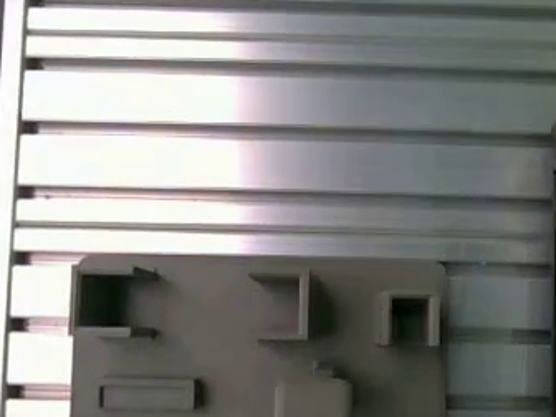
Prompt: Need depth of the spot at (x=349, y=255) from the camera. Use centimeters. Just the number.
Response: 39.1

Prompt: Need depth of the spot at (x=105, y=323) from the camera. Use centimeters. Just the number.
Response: 38.9

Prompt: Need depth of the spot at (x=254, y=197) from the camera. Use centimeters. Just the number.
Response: 40.5

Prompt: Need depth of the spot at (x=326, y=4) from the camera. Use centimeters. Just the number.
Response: 42.2

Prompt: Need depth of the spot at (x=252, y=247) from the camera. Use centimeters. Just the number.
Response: 39.9

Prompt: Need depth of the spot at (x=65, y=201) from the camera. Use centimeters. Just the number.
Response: 41.9

